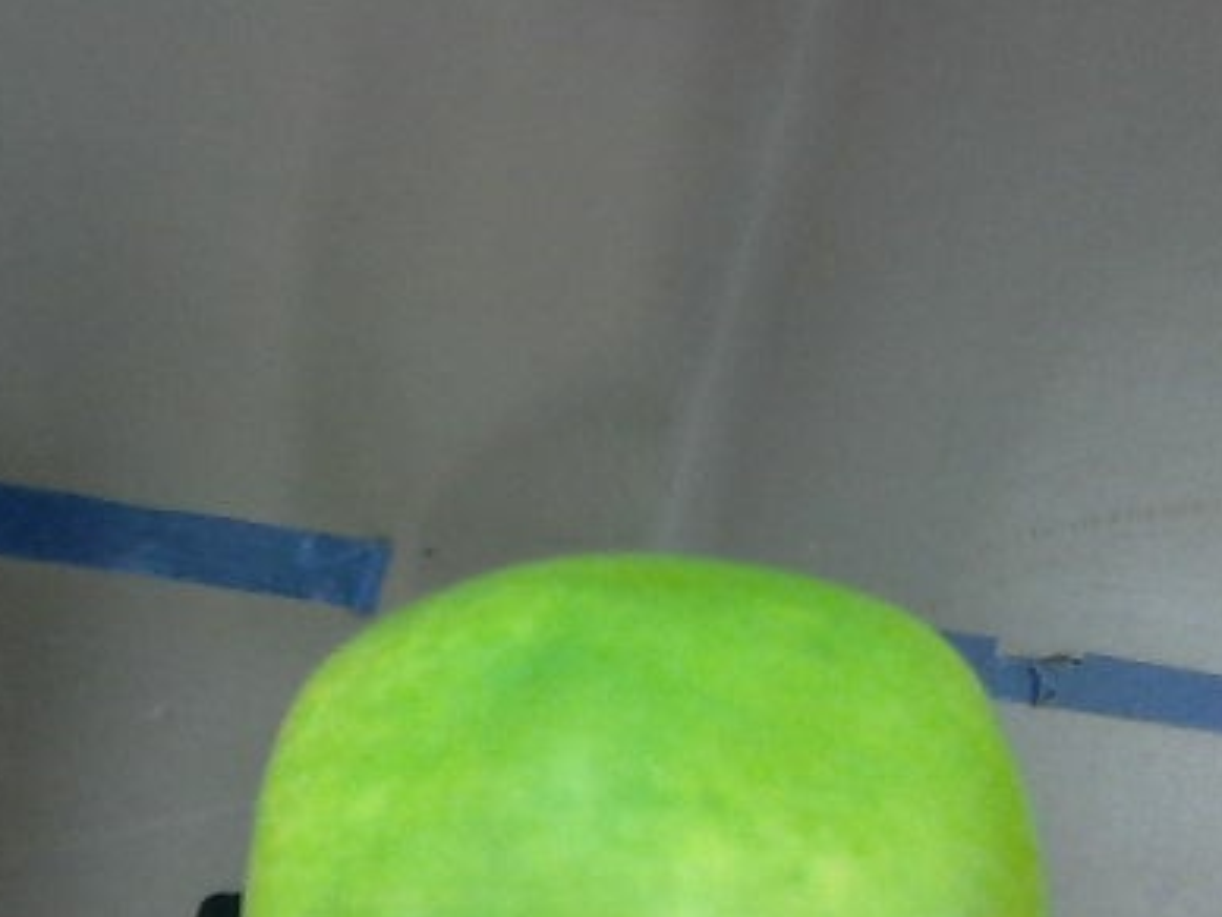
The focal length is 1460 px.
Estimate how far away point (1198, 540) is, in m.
0.232
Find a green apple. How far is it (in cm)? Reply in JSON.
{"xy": [647, 880], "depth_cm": 12.5}
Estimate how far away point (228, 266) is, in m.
0.193
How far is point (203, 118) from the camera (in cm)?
18.8
